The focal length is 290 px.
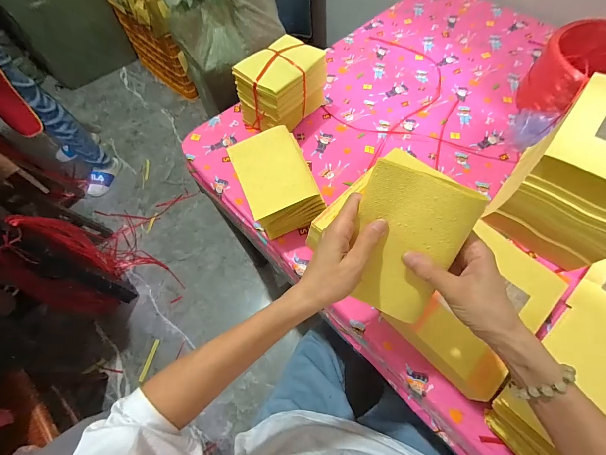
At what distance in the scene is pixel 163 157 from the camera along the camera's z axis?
5.194 feet

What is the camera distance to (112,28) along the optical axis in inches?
69.16

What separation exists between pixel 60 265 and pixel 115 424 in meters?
0.87

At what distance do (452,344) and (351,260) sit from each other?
0.24 meters

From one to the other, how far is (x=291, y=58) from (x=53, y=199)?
1163 mm

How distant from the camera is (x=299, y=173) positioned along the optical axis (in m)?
0.49

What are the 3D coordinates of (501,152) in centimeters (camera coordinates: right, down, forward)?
(41.7, -15.7, 61.0)

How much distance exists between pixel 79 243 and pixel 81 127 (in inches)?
26.01

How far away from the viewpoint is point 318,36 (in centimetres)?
136.4

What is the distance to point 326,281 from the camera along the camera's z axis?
280mm

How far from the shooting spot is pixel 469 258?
0.28m

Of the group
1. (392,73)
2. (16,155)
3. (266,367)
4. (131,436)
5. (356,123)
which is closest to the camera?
(131,436)

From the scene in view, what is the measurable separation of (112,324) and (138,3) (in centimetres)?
143.5

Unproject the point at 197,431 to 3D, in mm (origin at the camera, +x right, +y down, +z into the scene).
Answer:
(-368, 710, 1013)

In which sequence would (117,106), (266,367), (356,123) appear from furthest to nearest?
1. (117,106)
2. (266,367)
3. (356,123)

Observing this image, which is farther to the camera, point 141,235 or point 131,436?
point 141,235

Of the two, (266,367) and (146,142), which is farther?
(146,142)

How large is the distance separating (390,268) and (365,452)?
0.39 m

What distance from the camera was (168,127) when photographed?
169.8 cm

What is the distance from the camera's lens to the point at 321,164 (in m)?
0.62

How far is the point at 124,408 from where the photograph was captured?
28.6cm

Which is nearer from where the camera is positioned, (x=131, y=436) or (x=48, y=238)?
(x=131, y=436)

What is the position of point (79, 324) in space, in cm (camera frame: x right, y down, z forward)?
(-85.0, 37.0, 110.5)
